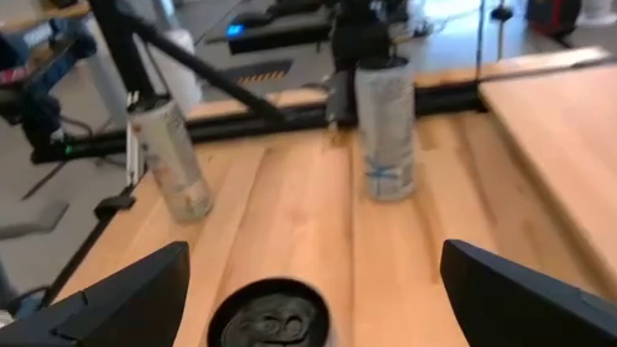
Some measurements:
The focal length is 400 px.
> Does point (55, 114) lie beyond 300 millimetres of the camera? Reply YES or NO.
YES
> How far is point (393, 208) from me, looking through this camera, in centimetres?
46.6 centimetres
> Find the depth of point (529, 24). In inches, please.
135.0 inches
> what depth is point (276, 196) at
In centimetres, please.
52.3 centimetres
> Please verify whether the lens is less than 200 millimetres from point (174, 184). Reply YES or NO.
NO
